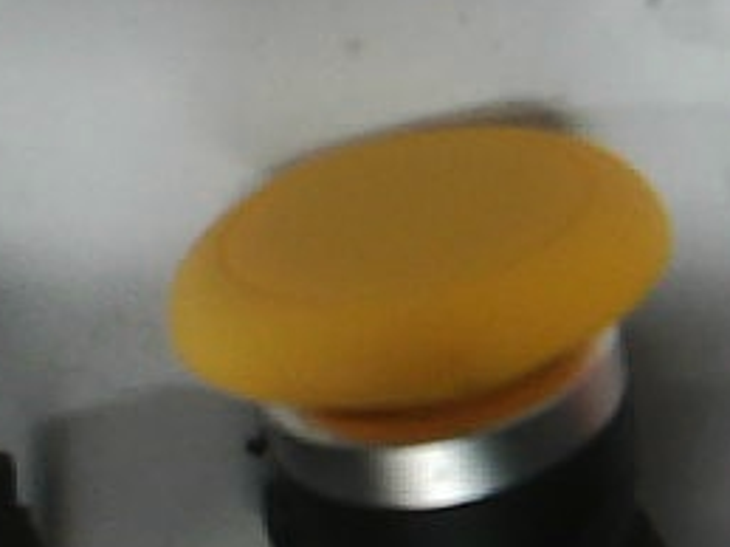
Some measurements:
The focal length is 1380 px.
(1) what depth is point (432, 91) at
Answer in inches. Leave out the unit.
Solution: 4.6
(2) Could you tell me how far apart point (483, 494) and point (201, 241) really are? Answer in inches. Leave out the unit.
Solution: 1.2
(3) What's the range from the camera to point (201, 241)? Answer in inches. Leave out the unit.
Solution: 4.3
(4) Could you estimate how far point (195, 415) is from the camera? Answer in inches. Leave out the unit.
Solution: 4.9
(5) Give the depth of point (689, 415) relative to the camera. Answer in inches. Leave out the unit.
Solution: 5.2
